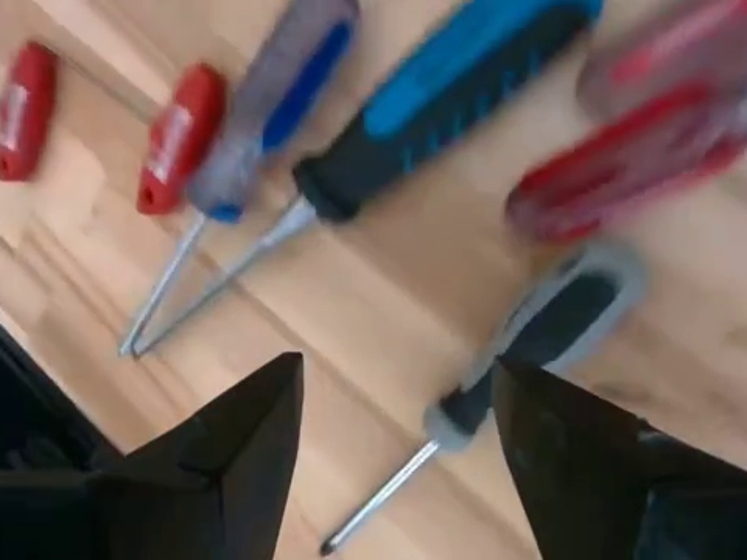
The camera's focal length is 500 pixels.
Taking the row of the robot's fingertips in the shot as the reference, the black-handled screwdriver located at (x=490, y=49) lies above it.
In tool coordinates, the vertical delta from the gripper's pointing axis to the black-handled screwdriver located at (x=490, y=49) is 69 mm up.
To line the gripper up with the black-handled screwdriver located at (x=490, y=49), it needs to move 33 mm to the right.
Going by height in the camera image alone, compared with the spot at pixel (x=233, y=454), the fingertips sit higher.
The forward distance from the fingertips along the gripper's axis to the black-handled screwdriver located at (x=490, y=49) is 77 mm.
